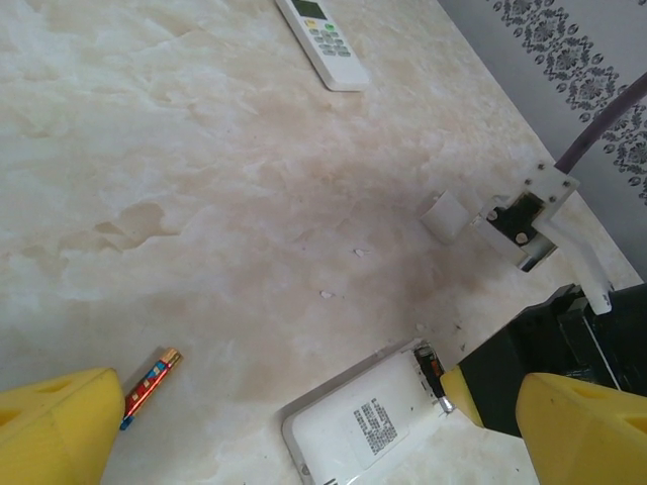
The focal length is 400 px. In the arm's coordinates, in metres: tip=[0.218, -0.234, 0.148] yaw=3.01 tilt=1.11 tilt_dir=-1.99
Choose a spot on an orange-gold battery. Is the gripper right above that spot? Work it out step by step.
Orange-gold battery: at (140, 394)
Spot straight below the gripper: (183, 448)
Error right in the picture ≈ -0.026 m
Error up in the picture ≈ 0.020 m
Picture right, in the arm's axes = (cos(yaw), sin(yaw)) = (cos(3.01), sin(3.01)) = (-0.991, 0.131)
Picture up, in the arm's axes = (-sin(yaw), cos(yaw)) = (-0.131, -0.991)
Move = error right · picture right + error up · picture up = -0.026 · (-0.991, 0.131) + 0.020 · (-0.131, -0.991) = (0.023, -0.023) m
Goal = tip + move = (0.218, -0.234) + (0.023, -0.023) = (0.241, -0.257) m
Distance to move = √(0.023² + (-0.023)²) = 0.033 m
Lined up (within 0.02 m)? 0.033 ≥ 0.02, so no
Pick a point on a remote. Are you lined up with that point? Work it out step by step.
Remote: at (329, 51)
Spot straight below the gripper: (183, 448)
Error right in the picture ≈ 0.070 m
Error up in the picture ≈ 0.356 m
Picture right, in the arm's axes = (cos(yaw), sin(yaw)) = (cos(3.01), sin(3.01)) = (-0.991, 0.131)
Picture up, in the arm's axes = (-sin(yaw), cos(yaw)) = (-0.131, -0.991)
Move = error right · picture right + error up · picture up = 0.070 · (-0.991, 0.131) + 0.356 · (-0.131, -0.991) = (-0.116, -0.344) m
Goal = tip + move = (0.218, -0.234) + (-0.116, -0.344) = (0.102, -0.578) m
Distance to move = √((-0.116)² + (-0.344)²) = 0.363 m
Lined up (within 0.02 m)? 0.363 ≥ 0.02, so no
